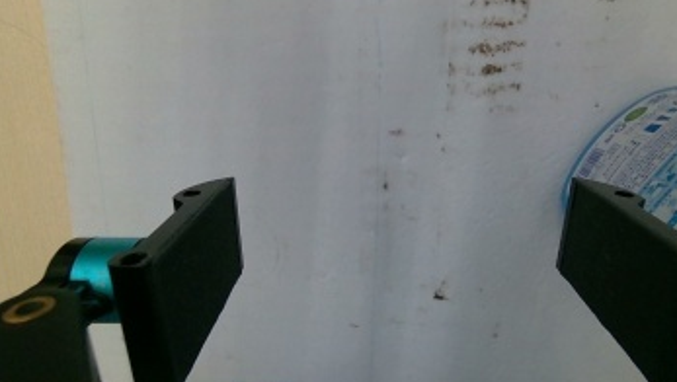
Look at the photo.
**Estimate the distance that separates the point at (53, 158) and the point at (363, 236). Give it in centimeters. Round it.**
21 cm.

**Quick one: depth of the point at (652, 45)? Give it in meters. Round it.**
0.21 m.

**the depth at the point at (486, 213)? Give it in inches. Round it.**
10 in.

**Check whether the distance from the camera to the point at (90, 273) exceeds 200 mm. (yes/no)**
No.

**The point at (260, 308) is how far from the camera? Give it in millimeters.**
283 mm.

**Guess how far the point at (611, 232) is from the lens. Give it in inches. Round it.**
3 in.

